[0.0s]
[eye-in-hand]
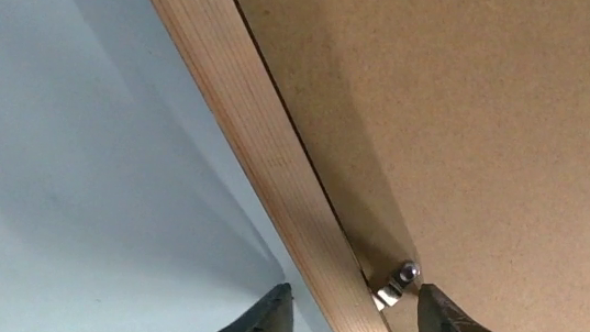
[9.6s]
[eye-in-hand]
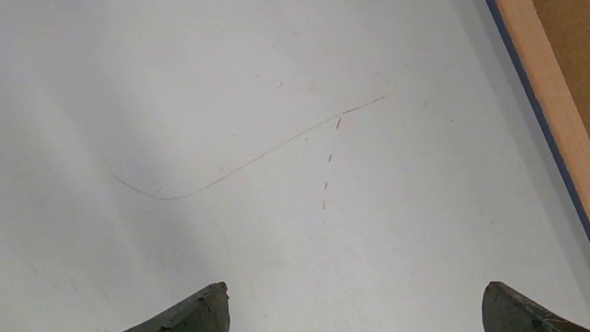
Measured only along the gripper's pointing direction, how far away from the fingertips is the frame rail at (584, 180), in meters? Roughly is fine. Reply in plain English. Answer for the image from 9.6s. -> That'd be 0.09 m.
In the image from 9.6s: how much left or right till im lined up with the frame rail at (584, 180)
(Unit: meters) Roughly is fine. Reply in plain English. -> About 0.11 m to the right, I think.
